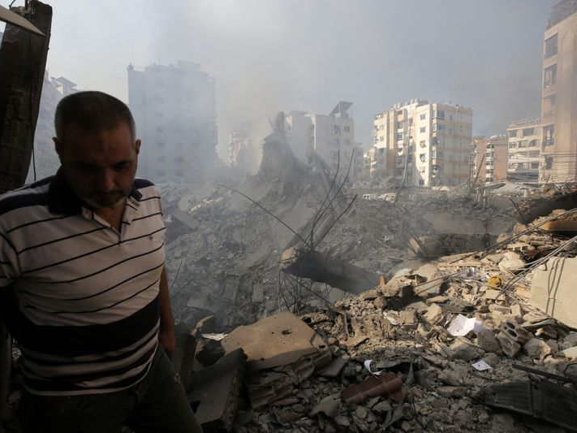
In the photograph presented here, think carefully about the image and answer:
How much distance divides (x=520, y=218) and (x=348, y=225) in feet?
21.6

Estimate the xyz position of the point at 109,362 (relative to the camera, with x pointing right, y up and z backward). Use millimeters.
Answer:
(-668, -546, -1176)

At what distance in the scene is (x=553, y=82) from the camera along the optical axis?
37.9 metres

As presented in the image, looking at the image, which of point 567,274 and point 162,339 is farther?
point 567,274

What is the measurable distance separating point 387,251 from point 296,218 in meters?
5.88

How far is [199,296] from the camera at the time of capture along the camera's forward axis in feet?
40.8

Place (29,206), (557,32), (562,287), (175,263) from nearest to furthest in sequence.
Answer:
(29,206) → (562,287) → (175,263) → (557,32)

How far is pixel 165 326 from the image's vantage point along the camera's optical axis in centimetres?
167

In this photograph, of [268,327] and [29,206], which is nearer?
[29,206]

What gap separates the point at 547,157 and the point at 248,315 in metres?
38.9

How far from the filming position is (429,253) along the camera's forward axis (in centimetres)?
1039

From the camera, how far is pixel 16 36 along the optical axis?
2029 mm

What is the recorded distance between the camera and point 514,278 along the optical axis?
4554 millimetres

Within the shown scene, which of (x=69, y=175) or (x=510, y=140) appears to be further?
(x=510, y=140)

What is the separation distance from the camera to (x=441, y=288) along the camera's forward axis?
5013 millimetres

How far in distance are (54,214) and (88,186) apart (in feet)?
0.44

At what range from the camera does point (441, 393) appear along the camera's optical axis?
2596 mm

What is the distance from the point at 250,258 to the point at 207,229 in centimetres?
519

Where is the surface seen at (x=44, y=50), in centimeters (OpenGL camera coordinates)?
(-164, 111, -210)

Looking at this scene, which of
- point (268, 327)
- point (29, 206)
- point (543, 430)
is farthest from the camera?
point (268, 327)

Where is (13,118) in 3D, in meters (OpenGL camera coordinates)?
(-1.75, 0.63, -1.98)

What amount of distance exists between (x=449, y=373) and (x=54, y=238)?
3078mm

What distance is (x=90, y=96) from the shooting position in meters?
1.08
